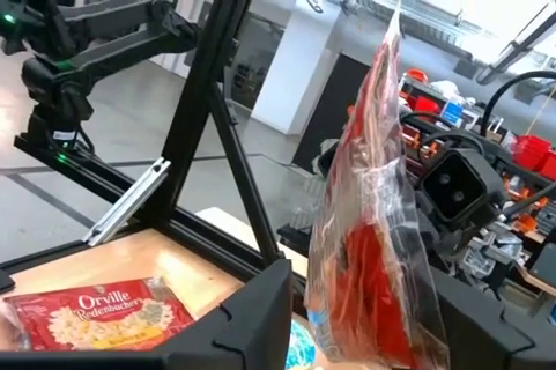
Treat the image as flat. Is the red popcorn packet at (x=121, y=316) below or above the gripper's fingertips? Below
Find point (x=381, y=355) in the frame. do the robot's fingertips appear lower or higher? Higher
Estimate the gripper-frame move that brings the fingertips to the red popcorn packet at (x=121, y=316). Left 19.5 centimeters, then down 16.8 centimeters, then forward 20.6 centimeters
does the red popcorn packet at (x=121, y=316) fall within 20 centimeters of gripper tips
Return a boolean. False
